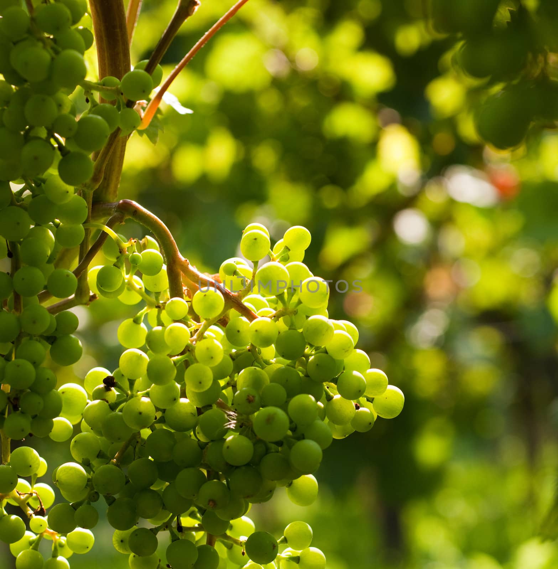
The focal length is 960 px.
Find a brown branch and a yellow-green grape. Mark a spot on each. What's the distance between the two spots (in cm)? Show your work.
Brown branch: pixel (171, 254), depth ≈ 36.0 cm
Yellow-green grape: pixel (389, 403), depth ≈ 37.7 cm
Offset across the image ≈ 10.1 cm
Depth offset = 37.7 − 36.0 = 1.7 cm
Total distance = √(offset across the image² + depth offset²) = √(10.1² + 1.7²) = 10.2 cm
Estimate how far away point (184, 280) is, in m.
0.375
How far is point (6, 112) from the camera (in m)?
0.334
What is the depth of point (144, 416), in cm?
34.9
